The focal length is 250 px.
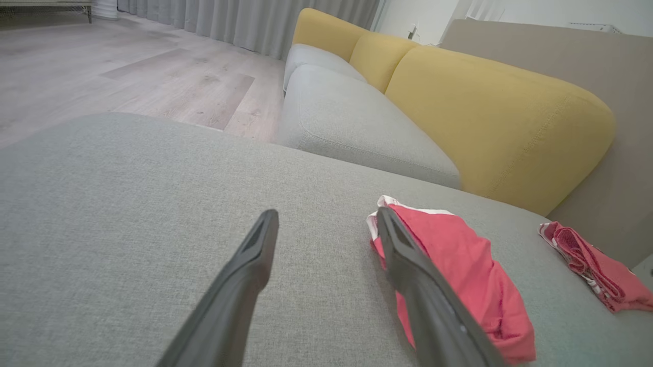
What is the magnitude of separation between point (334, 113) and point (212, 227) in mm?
604

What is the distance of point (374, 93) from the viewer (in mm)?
1304

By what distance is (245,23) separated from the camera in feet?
10.24

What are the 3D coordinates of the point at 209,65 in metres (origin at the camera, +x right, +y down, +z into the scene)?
(-1.004, -1.116, 2.114)

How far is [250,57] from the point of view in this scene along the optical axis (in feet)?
9.39

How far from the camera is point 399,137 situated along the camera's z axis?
77.1 centimetres

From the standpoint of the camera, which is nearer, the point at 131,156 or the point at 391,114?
the point at 131,156

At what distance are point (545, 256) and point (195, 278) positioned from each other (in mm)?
517

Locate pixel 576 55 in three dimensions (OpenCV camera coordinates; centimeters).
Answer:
(90.7, -50.8, 84.7)

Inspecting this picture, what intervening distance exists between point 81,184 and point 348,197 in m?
0.30

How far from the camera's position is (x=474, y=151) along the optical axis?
2.704 ft

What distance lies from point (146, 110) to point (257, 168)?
1159 millimetres

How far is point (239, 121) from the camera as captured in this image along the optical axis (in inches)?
53.98

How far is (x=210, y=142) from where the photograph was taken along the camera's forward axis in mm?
383

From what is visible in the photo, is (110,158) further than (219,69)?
No

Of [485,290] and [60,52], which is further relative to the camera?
[60,52]

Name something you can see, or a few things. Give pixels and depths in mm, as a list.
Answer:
- mustard-yellow backrest (500, 122): 755 mm

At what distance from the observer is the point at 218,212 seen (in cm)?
25.7
